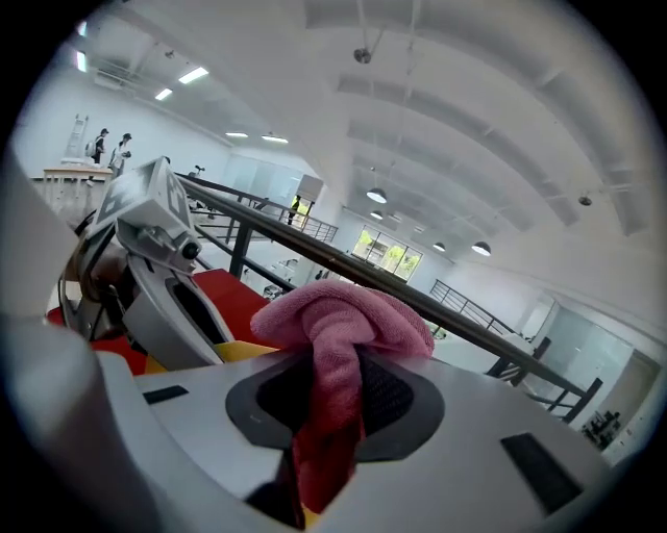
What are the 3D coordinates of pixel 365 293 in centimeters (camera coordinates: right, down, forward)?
(1.8, 1.6, 9.9)

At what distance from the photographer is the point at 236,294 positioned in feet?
1.564

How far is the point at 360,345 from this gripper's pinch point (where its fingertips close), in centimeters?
2.6

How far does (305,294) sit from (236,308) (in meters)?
0.447

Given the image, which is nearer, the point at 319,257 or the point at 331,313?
the point at 331,313

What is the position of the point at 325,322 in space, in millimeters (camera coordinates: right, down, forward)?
(-7, 34, 94)

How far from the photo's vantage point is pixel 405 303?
0.527 meters

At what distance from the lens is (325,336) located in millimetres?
90

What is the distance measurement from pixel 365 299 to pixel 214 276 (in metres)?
0.607

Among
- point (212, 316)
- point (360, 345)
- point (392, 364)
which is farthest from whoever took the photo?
point (212, 316)

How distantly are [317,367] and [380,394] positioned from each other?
3.9 centimetres

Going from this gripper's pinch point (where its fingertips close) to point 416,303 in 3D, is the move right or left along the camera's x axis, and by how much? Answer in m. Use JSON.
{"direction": "right", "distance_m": 0.290}

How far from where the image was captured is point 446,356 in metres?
1.847

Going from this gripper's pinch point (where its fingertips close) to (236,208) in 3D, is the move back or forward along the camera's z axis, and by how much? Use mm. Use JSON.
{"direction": "forward", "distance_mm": 514}

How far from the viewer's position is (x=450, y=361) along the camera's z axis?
1.802 metres

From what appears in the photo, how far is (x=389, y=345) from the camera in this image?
3.74 inches

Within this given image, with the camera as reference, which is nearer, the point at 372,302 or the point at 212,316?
the point at 372,302

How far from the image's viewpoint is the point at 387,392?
0.066 m

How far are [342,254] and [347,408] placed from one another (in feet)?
1.664

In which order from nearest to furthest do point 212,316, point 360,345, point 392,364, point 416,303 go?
1. point 392,364
2. point 360,345
3. point 212,316
4. point 416,303

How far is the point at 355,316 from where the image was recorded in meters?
0.095

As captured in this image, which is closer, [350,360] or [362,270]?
[350,360]

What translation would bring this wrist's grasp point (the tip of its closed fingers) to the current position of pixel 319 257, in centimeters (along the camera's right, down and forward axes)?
(-5.5, -9.0, 46.4)

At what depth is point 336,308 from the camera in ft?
0.315

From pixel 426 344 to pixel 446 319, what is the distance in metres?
0.546

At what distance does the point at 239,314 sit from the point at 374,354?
18.07 inches

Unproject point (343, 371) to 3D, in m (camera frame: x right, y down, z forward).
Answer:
(0.004, 0.060, 0.082)
